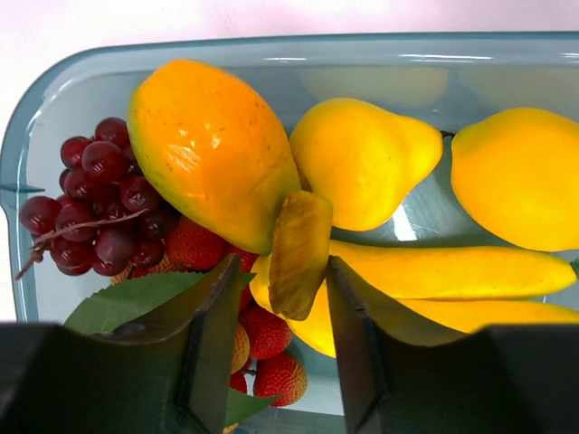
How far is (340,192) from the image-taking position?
188 mm

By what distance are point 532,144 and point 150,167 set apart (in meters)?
0.179

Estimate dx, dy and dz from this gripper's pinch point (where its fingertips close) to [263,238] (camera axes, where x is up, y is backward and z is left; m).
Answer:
(0.010, -0.031, 0.012)

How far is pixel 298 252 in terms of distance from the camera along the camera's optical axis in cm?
14.3

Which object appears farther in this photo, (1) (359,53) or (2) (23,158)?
(2) (23,158)

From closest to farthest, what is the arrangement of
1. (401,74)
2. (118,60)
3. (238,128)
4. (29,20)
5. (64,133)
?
(238,128)
(118,60)
(64,133)
(401,74)
(29,20)

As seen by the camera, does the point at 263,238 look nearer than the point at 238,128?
No

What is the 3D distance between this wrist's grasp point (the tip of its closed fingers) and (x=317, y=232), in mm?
20

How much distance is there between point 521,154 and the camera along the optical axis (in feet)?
0.563

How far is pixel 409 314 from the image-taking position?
0.279 ft

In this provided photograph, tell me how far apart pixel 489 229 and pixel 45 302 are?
270 millimetres

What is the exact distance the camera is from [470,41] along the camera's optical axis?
5.86 inches

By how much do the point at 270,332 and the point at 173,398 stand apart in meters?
0.187

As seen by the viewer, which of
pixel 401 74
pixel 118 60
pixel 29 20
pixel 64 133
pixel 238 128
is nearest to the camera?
pixel 238 128

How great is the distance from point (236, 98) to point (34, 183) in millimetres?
145

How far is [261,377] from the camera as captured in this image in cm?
24.0

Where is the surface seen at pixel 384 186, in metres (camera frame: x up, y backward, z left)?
(0.018, -0.186, -0.050)

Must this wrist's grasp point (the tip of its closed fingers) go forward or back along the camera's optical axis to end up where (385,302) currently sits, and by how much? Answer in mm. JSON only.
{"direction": "back", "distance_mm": 54}

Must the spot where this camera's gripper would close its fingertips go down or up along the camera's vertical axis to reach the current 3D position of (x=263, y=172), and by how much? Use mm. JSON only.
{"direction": "up", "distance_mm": 40}

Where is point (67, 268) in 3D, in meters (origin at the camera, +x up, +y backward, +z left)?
(-0.027, -0.195, 0.125)

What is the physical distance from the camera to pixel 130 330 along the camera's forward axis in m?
0.073

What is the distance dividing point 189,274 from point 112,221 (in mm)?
54

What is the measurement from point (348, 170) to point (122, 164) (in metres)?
0.116

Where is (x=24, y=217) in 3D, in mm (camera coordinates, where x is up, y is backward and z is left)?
(1, -182, 139)

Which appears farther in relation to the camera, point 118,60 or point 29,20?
point 29,20

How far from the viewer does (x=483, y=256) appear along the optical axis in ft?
0.602

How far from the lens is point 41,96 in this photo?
0.190 m
